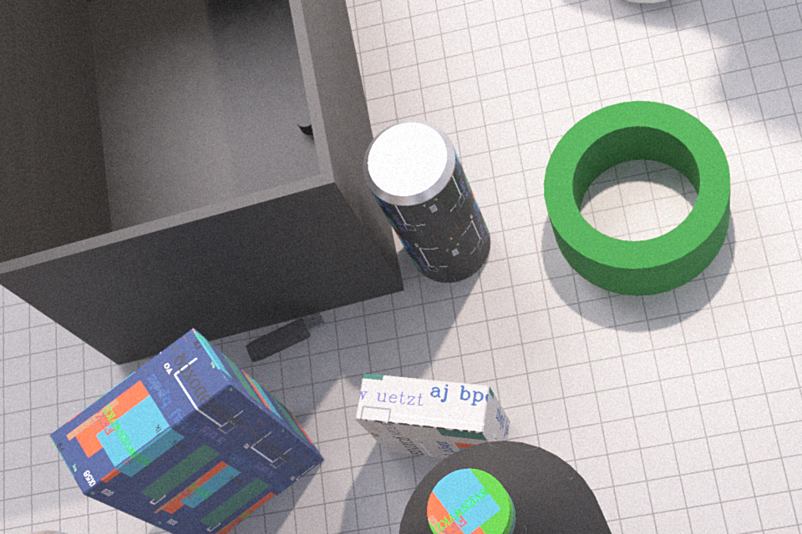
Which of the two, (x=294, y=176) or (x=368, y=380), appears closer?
(x=368, y=380)

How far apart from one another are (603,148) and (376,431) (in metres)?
0.229

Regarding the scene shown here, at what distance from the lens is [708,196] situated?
76.6 cm

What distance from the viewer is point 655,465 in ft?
2.507

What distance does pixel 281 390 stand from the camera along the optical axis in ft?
2.737

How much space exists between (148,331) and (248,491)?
0.126 metres

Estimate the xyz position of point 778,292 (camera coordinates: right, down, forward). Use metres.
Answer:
(0.229, 0.015, 0.785)

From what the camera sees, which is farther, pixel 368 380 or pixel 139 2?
pixel 139 2

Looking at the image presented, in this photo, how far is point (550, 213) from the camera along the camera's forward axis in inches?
30.88

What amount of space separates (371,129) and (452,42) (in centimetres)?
8.5

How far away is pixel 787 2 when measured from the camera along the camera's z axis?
85.3cm

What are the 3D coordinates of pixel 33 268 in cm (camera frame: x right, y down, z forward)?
(-20.2, 0.1, 71.3)

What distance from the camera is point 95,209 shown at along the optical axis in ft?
2.894

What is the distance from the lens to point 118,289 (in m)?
0.759

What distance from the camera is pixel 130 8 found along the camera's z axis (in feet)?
3.176

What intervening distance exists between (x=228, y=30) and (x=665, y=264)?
0.376 m

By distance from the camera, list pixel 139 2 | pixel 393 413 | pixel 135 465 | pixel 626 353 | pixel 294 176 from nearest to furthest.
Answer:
pixel 135 465 → pixel 393 413 → pixel 626 353 → pixel 294 176 → pixel 139 2
